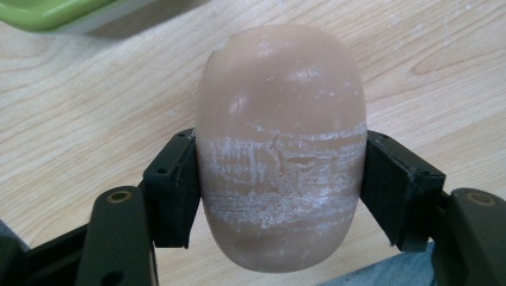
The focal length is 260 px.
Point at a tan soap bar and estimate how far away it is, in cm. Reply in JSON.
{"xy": [282, 129], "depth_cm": 6.4}
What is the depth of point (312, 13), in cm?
12.9
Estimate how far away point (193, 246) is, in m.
0.18
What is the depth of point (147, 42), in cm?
13.1
